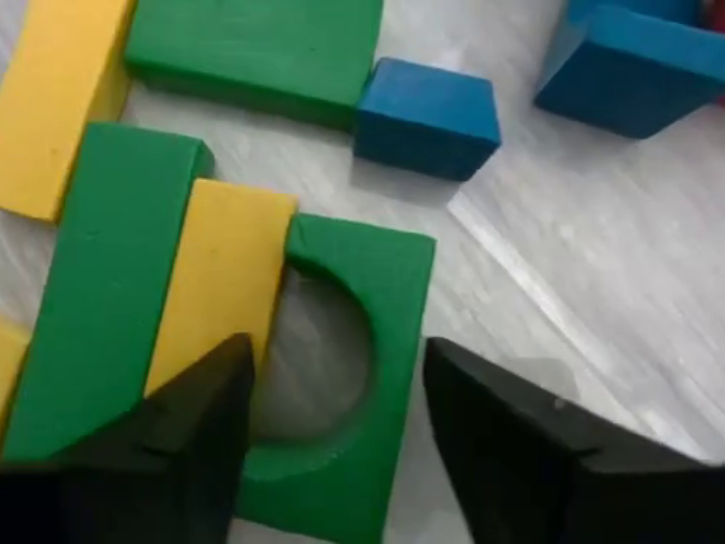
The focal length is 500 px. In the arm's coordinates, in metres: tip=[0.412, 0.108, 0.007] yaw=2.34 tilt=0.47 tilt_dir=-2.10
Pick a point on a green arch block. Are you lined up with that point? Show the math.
Green arch block: at (401, 321)
Where the gripper would land: (346, 352)
Offset right in the picture ≈ 0.011 m
Offset up in the picture ≈ 0.007 m
Picture right, in the arm's axes = (cos(yaw), sin(yaw)) = (cos(2.34), sin(2.34)) = (-0.696, 0.718)
Picture up, in the arm's axes = (-sin(yaw), cos(yaw)) = (-0.718, -0.696)
Move = offset right · picture right + offset up · picture up = 0.011 · (-0.696, 0.718) + 0.007 · (-0.718, -0.696) = (-0.013, 0.003) m
Target = tip + move = (0.412, 0.108) + (-0.013, 0.003) = (0.399, 0.111) m
Distance to move = √((-0.013)² + 0.003²) = 0.013 m
Lined up (within 0.02 m)? 0.013 < 0.02, so yes
